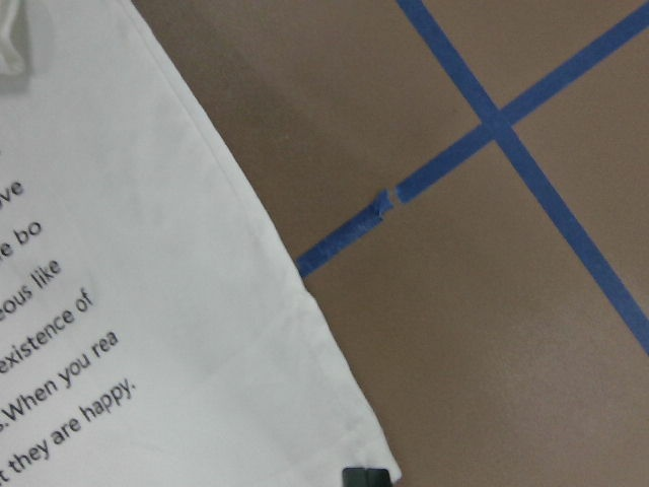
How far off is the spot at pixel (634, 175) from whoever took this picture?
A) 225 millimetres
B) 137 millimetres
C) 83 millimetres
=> A
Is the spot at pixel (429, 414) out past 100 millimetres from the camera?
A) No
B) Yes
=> B
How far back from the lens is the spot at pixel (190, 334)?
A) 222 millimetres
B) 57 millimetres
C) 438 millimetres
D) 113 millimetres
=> A
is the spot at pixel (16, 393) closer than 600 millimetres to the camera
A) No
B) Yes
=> B
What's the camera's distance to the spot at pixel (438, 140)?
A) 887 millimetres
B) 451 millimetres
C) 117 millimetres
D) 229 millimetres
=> D
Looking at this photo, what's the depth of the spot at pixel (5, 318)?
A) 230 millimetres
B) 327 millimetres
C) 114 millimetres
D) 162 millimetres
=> A
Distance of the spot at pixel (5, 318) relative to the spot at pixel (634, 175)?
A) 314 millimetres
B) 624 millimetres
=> A
